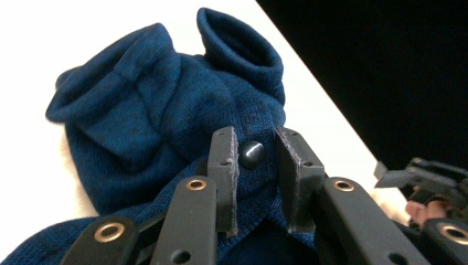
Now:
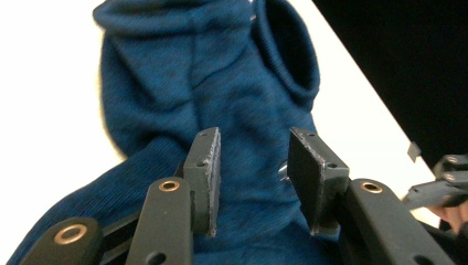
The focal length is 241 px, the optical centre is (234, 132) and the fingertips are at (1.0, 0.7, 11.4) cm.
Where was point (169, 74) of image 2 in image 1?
[131, 132]
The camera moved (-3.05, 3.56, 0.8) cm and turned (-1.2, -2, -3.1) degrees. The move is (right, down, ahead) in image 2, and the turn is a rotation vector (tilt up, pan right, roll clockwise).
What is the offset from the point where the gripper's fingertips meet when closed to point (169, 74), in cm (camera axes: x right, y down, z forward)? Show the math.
In image 1: (131, 132)
Lens distortion: small
Without the rotation = (131, 132) rotated by (1.2, 2, 3.1) degrees = (141, 122)
Parallax in y = 122 - 74 = 48 px
Pixels from centre = 122 - 132 = -10 px
Depth = (focal length * move down - pixels from centre * move ahead) / parallax = (241 * 3.56 - (-10) * 0.8) / 48 = (857.96 - (-8)) / 48 = 865.96 / 48 = 18.0 cm
Right of the camera = (x - centre x) * depth / focal length = (169 - 234) * 18.0 / 241 = -4.9 cm
Down from the camera = (y - centre y) * depth / focal length = (74 - 132) * 18.0 / 241 = -4.3 cm
From the fingertips = (right, down, depth) - fingertips = (-4.9, -4.3, 18.0) - (1.0, 0.7, 11.4) = (-5.9, -5.0, 6.6) cm
Would closing now pinch that exact spot? no
